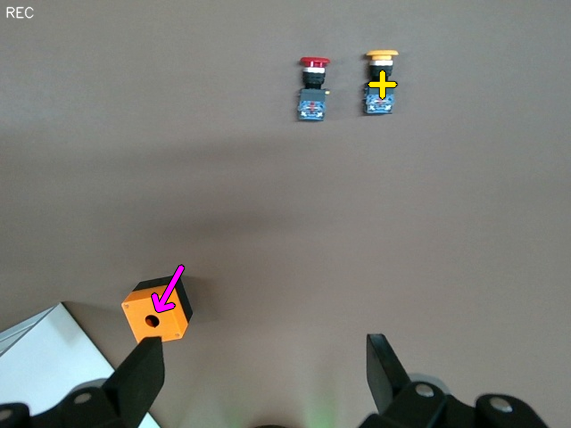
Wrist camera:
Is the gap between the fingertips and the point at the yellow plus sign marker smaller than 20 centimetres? no
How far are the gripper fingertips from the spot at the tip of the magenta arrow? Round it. 40 centimetres
